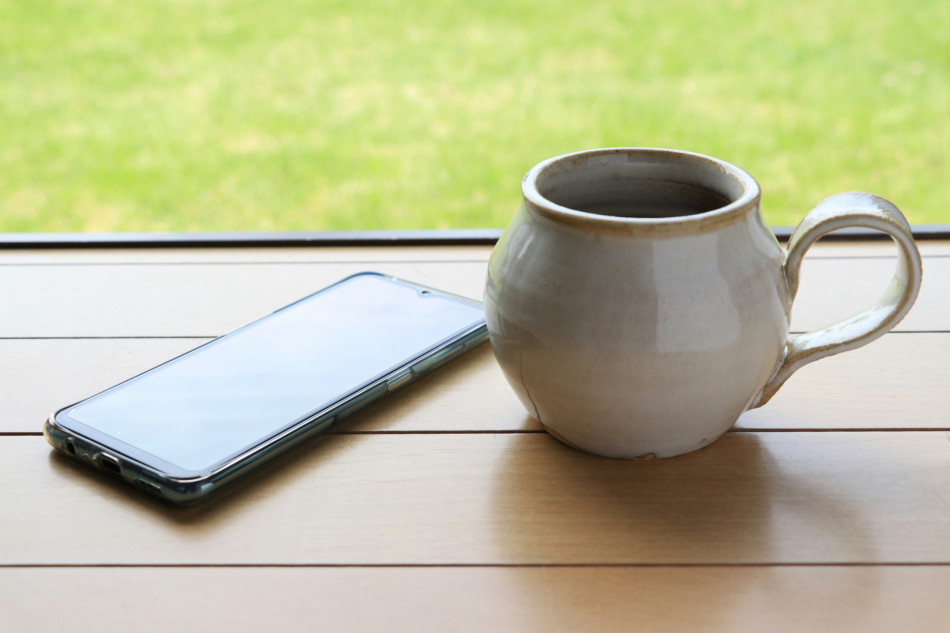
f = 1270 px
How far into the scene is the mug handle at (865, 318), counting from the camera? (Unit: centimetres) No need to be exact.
about 46 cm
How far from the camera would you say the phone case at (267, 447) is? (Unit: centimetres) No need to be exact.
about 46 cm
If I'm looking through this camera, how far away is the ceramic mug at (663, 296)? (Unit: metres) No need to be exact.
about 0.42 m
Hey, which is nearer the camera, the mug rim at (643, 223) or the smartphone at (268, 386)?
the mug rim
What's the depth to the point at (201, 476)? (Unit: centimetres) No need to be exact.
about 44 cm
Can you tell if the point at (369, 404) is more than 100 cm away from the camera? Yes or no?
no
